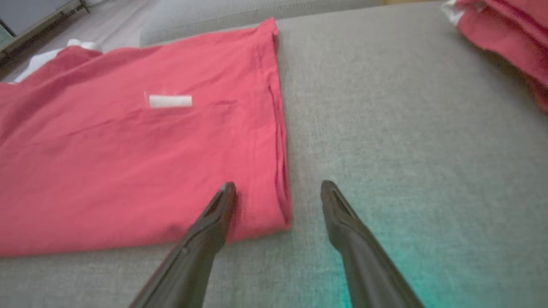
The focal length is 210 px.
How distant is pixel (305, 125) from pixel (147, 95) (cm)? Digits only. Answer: 13.5
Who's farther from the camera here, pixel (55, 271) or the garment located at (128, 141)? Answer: garment located at (128, 141)
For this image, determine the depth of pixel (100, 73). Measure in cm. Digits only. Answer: 21.3
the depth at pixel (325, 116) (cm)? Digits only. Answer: 13.5
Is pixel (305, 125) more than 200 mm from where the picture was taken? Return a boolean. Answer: false
